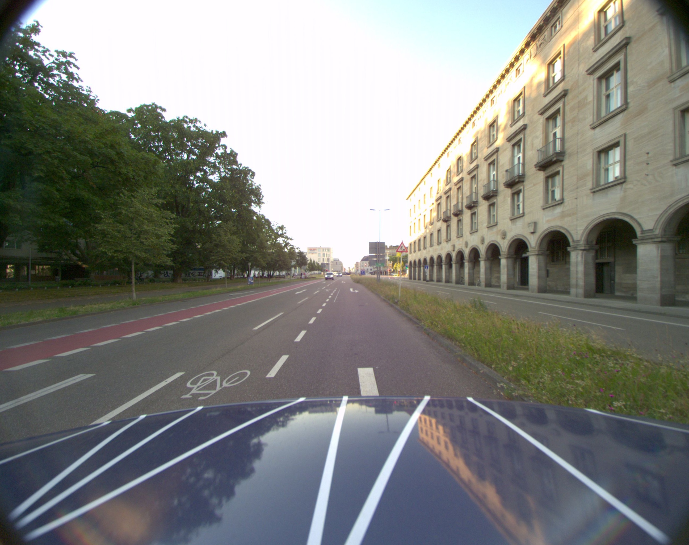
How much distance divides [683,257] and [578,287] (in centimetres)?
453

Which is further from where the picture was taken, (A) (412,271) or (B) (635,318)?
(A) (412,271)

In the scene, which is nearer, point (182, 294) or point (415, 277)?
point (182, 294)

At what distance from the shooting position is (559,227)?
16704 mm

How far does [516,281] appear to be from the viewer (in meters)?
26.2

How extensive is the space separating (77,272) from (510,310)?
71.6 m

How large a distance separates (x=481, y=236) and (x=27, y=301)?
116 feet

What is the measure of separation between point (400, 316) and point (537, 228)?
17.1m

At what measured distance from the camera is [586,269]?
15027 millimetres

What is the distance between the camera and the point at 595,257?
1776 centimetres

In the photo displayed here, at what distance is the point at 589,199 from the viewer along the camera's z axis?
48.3 ft

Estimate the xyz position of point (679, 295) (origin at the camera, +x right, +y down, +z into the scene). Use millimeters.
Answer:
(18193, 1115, 13206)

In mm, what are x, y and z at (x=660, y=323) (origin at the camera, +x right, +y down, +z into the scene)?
(11608, 1765, 8935)

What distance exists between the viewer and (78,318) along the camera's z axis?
9717 mm

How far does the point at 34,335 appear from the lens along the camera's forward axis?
24.2 feet

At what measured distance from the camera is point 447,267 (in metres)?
36.8

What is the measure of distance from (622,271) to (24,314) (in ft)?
107

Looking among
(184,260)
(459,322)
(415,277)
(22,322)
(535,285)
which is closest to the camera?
(459,322)

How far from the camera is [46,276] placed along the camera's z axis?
1748 inches

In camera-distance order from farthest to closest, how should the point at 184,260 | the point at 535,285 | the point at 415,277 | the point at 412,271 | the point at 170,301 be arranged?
the point at 412,271
the point at 415,277
the point at 184,260
the point at 535,285
the point at 170,301

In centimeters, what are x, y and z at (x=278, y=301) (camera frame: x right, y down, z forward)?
(-420, 161, 1510)

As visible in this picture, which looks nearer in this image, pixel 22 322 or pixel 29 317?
pixel 22 322

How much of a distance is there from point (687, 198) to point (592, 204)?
414 centimetres
